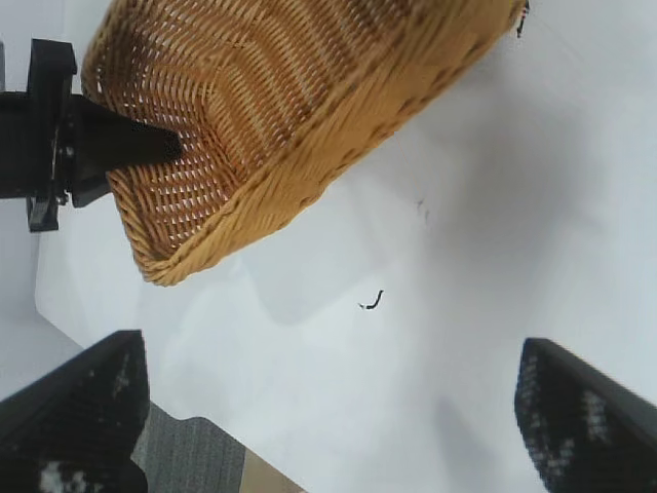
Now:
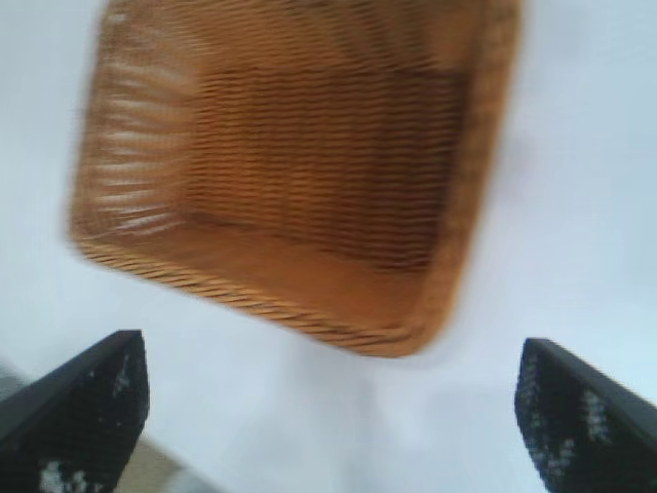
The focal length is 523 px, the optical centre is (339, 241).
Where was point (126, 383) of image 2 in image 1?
on the gripper
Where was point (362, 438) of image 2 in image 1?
[499, 476]
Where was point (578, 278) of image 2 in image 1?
out of view
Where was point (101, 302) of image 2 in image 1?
[226, 326]
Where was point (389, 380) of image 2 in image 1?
hidden
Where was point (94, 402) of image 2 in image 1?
on the gripper
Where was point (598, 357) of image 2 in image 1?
out of view
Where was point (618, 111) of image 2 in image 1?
out of view
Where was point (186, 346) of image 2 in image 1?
[306, 370]
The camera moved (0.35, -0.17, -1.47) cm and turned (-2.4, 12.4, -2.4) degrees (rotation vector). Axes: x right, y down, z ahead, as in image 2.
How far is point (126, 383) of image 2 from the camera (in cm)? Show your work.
Same point in image 1: it moves with the camera, so can't triangulate
Estimated depth ≈ 10.8 cm
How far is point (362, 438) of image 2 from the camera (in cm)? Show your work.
Same point in image 1: (499, 476)
Lens distortion: small
Without the rotation = (499, 476) rotated by (2.4, -12.4, 2.4) degrees = (371, 445)
Parallax in x = 371 − 362 = 9 px, too small to triangulate
Estimated depth ≈ 34.5 cm
